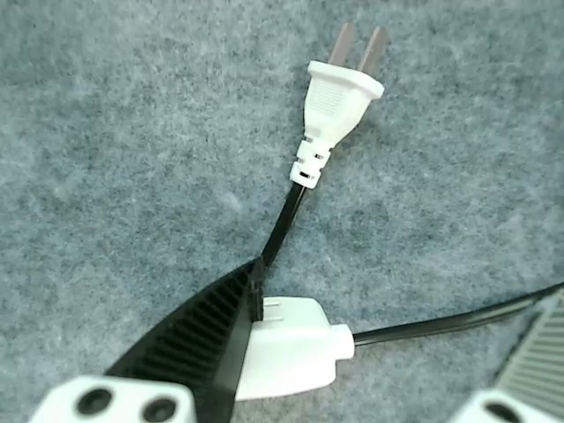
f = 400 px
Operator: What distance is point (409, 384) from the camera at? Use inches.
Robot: 5.5
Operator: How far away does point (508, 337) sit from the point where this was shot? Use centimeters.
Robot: 13.6
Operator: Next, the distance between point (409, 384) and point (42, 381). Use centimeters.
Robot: 13.3
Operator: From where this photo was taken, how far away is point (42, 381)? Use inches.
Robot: 5.8
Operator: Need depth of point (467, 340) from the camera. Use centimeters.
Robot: 13.7
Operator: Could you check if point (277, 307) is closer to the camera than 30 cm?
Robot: Yep
